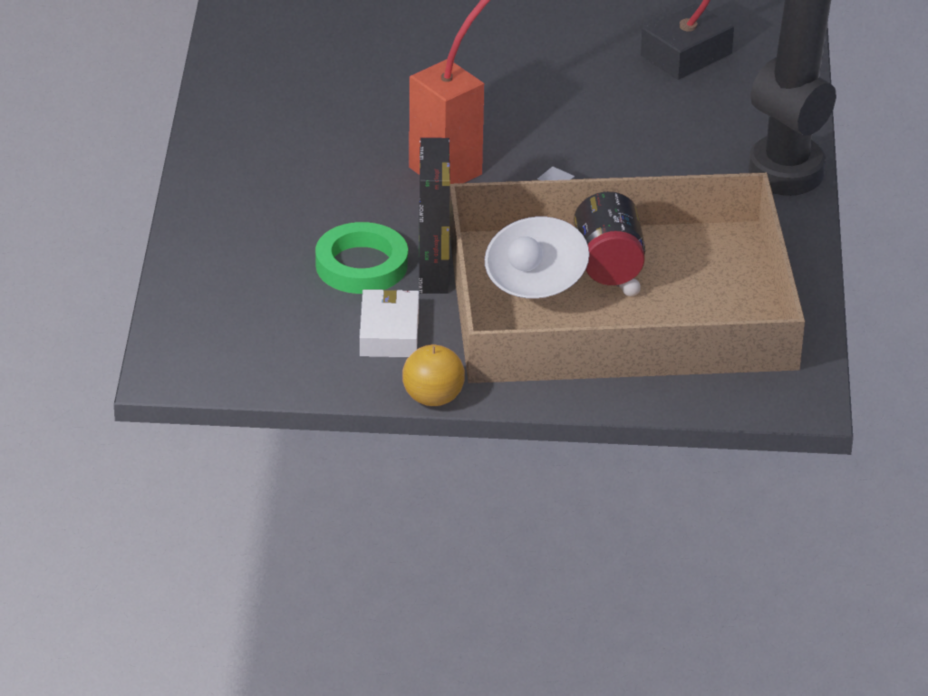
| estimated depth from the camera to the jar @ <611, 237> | 3.98 m |
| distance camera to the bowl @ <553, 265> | 4.02 m |
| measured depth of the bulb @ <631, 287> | 4.03 m |
